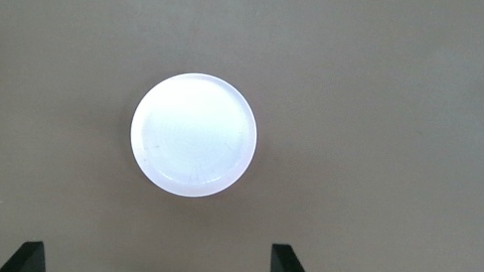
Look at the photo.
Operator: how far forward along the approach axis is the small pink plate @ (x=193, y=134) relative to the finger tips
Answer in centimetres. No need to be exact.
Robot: Approximately 41 centimetres.
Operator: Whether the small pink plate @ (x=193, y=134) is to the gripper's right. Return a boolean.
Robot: True
